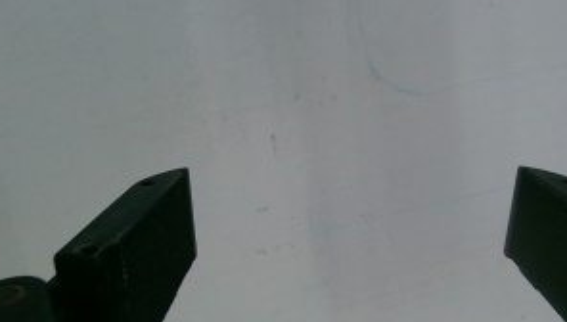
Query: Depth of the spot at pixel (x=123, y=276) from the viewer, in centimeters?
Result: approximately 7 cm
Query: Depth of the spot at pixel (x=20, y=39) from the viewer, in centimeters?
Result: approximately 23 cm
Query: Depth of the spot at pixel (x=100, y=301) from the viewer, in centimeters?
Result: approximately 7 cm
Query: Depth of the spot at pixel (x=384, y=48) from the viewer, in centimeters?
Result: approximately 24 cm
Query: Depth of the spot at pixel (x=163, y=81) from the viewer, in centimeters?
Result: approximately 24 cm
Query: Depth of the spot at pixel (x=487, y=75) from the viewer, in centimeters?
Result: approximately 25 cm
